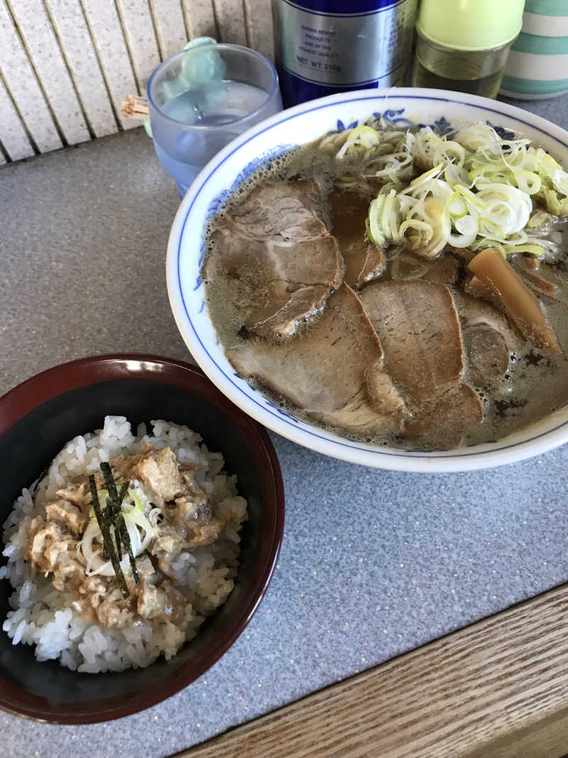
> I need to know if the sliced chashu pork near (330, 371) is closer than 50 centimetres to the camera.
yes
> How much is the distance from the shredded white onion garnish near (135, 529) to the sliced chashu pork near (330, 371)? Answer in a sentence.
They're about 10.7 centimetres apart.
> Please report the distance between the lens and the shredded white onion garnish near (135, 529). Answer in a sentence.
The depth is 35.3 centimetres.
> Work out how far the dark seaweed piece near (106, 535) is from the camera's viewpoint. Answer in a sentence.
It's 35.0 centimetres away.
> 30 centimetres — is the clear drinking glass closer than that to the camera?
no
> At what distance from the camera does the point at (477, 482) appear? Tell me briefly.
Looks like 39.9 centimetres.
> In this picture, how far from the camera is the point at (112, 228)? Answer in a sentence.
It's about 48.9 centimetres away.
